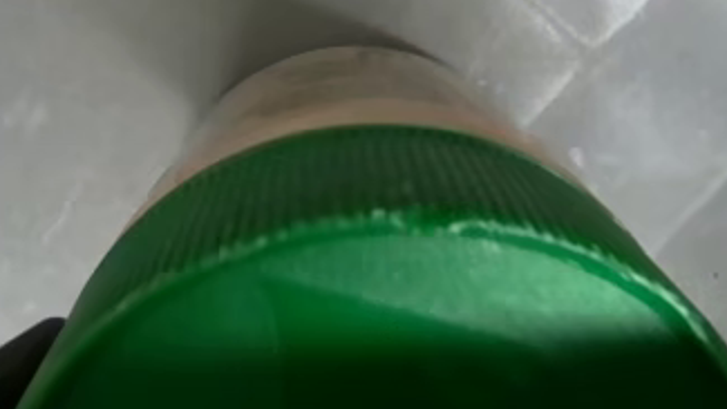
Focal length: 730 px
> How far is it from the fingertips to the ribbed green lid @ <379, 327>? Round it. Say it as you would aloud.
Four centimetres.
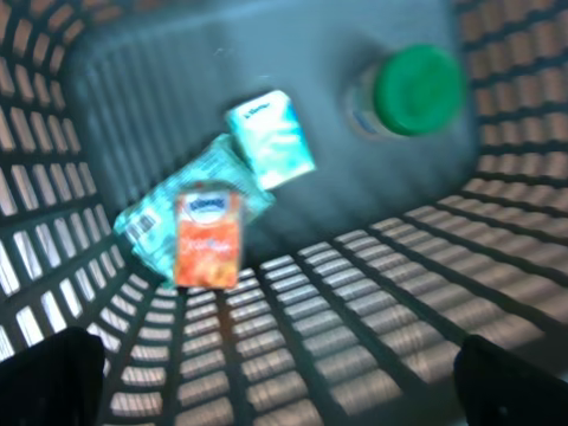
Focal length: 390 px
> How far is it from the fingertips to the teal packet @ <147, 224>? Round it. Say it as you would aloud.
Twenty-five centimetres.
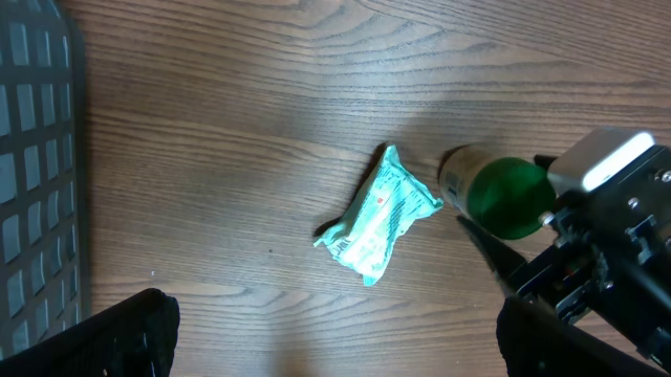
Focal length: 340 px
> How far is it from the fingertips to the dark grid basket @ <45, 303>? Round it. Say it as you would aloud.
Twenty-five centimetres.
